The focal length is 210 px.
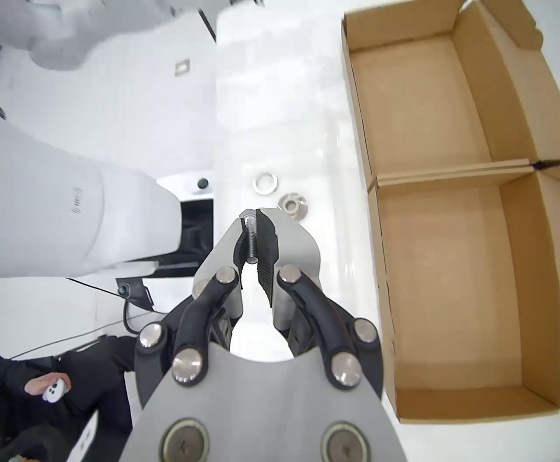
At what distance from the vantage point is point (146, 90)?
1.694 metres

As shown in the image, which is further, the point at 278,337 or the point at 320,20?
the point at 320,20

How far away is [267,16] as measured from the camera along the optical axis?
1.598 feet

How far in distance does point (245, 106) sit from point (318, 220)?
1.001 feet

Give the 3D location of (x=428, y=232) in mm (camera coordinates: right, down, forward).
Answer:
(258, 15, 321)

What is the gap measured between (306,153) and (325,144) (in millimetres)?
40

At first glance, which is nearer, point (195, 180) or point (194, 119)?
point (195, 180)

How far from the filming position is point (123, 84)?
182.0 centimetres

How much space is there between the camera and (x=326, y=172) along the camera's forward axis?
15.09 inches

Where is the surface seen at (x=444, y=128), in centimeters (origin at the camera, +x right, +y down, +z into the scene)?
(30.5, -16.2, 33.5)

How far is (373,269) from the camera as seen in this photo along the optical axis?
33.9 cm

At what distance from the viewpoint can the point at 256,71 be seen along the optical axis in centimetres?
47.1

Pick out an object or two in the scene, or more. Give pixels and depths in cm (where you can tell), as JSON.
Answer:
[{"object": "threaded steel bolt", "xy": [250, 239]}, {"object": "ring", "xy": [267, 183]}, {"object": "hub", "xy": [292, 204], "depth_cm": 37.7}]

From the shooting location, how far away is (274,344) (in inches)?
14.41

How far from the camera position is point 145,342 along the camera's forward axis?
0.217 ft

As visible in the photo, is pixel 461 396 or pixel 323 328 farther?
pixel 461 396

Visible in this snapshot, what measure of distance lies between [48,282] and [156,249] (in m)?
1.934

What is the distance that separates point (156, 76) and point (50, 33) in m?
1.699
